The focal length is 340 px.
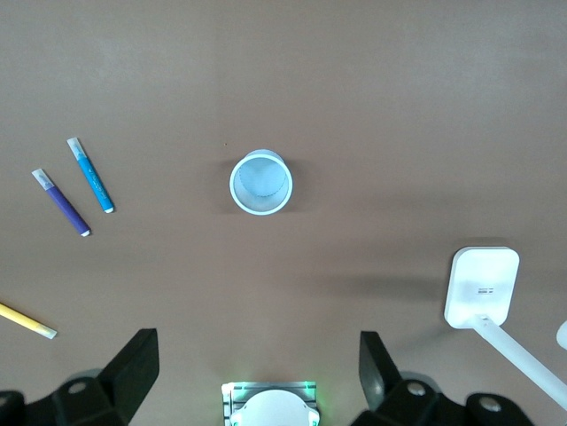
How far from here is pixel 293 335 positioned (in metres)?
0.674

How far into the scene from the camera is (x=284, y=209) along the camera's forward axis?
0.601 metres

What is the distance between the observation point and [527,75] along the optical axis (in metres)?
0.549

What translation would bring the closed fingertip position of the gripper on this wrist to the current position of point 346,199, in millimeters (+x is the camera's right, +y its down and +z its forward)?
(117, -86, 435)

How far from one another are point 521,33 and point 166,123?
0.577 meters

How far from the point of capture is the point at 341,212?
1.987ft

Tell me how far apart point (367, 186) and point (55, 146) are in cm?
52.6

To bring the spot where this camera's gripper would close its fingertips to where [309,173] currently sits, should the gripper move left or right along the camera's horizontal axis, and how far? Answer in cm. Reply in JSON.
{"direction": "right", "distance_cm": 5.1}

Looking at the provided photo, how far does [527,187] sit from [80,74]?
0.773m

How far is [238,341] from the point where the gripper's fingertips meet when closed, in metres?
0.551

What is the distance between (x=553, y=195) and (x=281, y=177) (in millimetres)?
490

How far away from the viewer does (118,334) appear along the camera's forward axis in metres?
0.664

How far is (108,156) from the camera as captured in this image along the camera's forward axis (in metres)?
0.568

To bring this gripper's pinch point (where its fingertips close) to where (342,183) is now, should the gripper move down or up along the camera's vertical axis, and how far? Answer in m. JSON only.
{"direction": "up", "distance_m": 0.113}

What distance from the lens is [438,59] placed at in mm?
537

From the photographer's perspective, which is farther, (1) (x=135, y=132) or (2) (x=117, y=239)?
(2) (x=117, y=239)

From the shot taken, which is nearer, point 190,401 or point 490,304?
point 490,304

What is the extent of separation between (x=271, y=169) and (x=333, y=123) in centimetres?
12.7

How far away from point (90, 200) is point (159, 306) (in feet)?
0.753

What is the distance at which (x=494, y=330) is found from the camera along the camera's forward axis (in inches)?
24.40

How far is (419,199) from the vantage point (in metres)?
0.603

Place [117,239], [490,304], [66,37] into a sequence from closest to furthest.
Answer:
[66,37]
[117,239]
[490,304]

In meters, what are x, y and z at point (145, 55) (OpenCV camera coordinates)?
(-0.216, -0.245, 0.526)

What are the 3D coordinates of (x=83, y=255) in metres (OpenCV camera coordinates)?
(-0.366, 0.074, 0.616)

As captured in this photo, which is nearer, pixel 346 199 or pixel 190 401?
pixel 346 199

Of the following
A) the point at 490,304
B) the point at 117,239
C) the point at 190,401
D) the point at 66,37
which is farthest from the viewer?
the point at 190,401

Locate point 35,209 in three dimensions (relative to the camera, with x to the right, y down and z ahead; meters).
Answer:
(-0.434, -0.009, 0.590)
